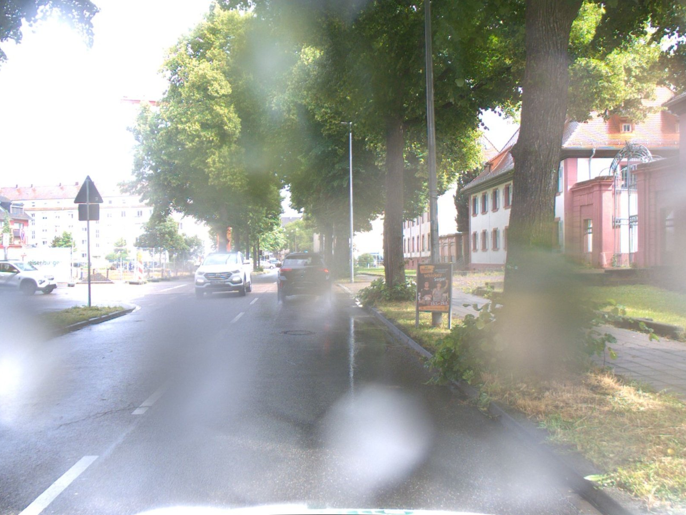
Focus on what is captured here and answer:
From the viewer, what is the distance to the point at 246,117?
149ft

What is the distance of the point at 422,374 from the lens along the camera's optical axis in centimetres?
883

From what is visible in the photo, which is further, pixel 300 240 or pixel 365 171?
pixel 365 171

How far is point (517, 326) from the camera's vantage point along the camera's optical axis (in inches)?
276

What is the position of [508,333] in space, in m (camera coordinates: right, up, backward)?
(1.66, -0.73, -6.98)

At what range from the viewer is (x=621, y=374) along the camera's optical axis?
7790 millimetres

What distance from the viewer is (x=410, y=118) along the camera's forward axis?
19574mm

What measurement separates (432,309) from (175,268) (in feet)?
126

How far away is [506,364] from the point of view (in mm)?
7796

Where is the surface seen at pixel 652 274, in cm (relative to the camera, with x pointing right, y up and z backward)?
(1199, -63, -2720)

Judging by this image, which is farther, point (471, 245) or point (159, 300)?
point (471, 245)

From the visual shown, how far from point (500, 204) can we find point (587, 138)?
1440 cm

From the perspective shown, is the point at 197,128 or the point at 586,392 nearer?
the point at 586,392

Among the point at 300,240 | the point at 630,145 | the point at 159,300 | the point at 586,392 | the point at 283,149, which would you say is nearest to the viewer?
the point at 586,392

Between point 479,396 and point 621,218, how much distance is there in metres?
35.4

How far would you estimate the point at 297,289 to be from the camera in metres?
21.5

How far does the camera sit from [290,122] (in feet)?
132

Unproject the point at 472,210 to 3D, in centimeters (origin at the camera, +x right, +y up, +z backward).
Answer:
(1136, 396, -6128)

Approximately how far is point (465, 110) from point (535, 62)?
12.3 metres

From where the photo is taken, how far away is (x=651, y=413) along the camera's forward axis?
235 inches

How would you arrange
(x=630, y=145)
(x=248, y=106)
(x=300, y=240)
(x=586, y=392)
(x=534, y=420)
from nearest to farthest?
1. (x=534, y=420)
2. (x=586, y=392)
3. (x=300, y=240)
4. (x=630, y=145)
5. (x=248, y=106)

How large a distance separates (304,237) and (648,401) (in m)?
15.8

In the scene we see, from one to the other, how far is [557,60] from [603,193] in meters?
30.0
